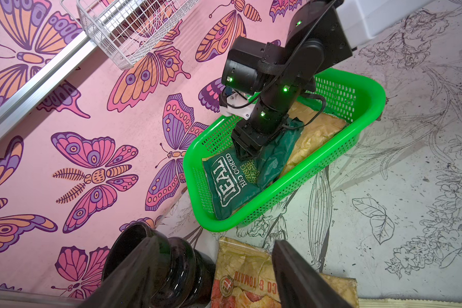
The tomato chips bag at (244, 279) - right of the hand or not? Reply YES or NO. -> YES
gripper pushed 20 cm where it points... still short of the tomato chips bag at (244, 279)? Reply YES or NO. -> NO
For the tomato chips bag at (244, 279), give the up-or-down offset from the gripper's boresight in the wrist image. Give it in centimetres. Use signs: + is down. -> 23.0
